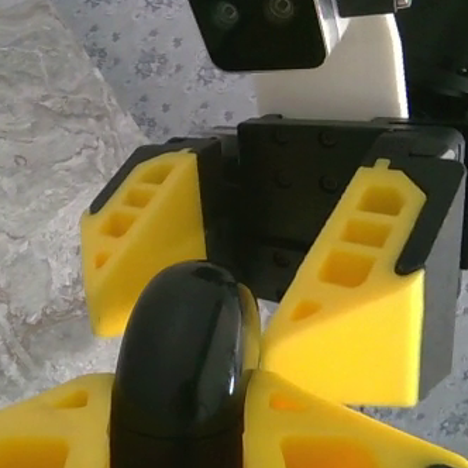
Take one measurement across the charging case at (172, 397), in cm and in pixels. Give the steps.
Real size ≈ 1.8 cm
Opposite edges: (113, 393), (242, 402)
Size in the image = √((242 - 113)² + (402 - 393)²) = 129 px
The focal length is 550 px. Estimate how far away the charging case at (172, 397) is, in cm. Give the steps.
Distance from the camera = focal length × real size / size in the image = 550 × 1.8 / 129 = 7.7 cm
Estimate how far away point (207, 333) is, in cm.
8.1
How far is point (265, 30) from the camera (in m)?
0.152
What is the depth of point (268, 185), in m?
0.182
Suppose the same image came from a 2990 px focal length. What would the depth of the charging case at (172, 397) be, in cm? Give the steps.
Distance from the camera = focal length × real size / size in the image = 2990 × 1.8 / 129 = 41.7 cm
